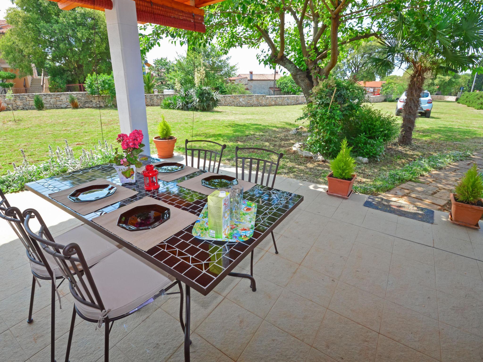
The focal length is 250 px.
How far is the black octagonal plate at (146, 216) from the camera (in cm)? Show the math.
Opposite edges: (117, 221), (170, 214)
Physical size: about 31.0 cm
Size in the image = sqrt((170 - 117)^2 + (221 - 214)^2) = 53 px
Depth = focal length * physical size / size in the image = 250 * 31.0 / 53 = 146.2 cm
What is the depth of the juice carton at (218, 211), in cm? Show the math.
Opposite edges: (218, 190), (218, 238)
Physical size: about 24.1 cm
Size in the image = 238 - 190 = 48 px
Depth = focal length * physical size / size in the image = 250 * 24.1 / 48 = 125.5 cm
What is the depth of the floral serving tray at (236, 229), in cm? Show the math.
Opposite edges: (192, 227), (254, 227)
Physical size: about 34.3 cm
Size in the image = 254 - 192 = 62 px
Depth = focal length * physical size / size in the image = 250 * 34.3 / 62 = 138.3 cm
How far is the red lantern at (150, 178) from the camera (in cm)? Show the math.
Opposite edges: (149, 164), (153, 189)
Physical size: about 18.9 cm
Size in the image = sqrt((153 - 149)^2 + (189 - 164)^2) = 25 px
Depth = focal length * physical size / size in the image = 250 * 18.9 / 25 = 189.0 cm
